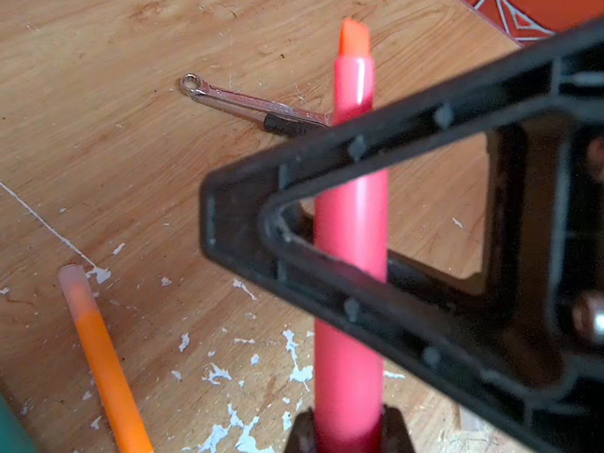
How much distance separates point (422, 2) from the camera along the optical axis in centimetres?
51.6

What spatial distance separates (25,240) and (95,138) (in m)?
0.09

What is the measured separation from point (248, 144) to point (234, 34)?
13.9 cm

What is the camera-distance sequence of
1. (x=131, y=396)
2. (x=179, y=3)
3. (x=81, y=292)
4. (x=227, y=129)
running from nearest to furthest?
(x=131, y=396)
(x=81, y=292)
(x=227, y=129)
(x=179, y=3)

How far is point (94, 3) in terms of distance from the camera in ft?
1.40

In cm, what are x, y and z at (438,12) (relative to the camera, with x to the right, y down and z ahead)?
(18.6, -26.9, 51.0)

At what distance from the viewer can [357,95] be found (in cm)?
6.7

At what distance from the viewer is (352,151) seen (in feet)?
0.23

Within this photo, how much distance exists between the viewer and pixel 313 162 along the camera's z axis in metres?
0.07

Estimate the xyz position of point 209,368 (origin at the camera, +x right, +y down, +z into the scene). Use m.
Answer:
(-0.061, 0.090, 0.289)

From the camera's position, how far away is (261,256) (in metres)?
0.08

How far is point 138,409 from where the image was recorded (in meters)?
0.28

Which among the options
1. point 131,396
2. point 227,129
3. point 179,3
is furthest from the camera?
point 179,3

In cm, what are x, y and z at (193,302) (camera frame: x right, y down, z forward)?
(-7.7, 5.1, 30.7)

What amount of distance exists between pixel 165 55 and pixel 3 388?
290 mm

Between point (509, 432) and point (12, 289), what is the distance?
327 mm

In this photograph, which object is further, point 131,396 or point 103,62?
point 103,62

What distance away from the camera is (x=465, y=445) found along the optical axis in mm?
285

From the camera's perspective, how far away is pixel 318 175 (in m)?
0.07

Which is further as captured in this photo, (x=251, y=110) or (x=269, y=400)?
(x=251, y=110)

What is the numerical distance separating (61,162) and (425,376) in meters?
0.35

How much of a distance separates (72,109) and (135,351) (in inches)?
8.21

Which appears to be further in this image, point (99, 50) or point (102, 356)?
point (99, 50)
